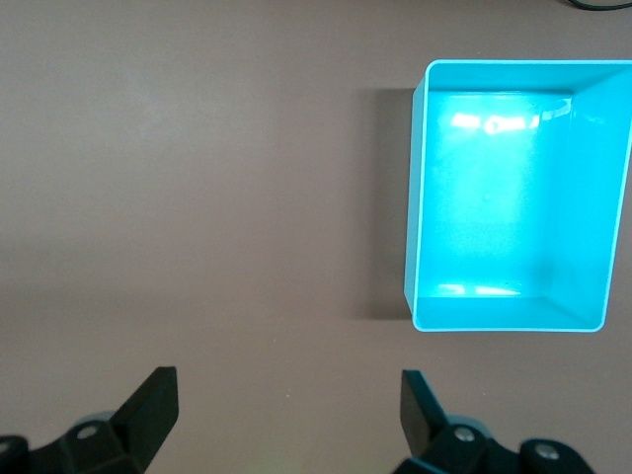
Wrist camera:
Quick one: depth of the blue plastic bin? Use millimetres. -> 539
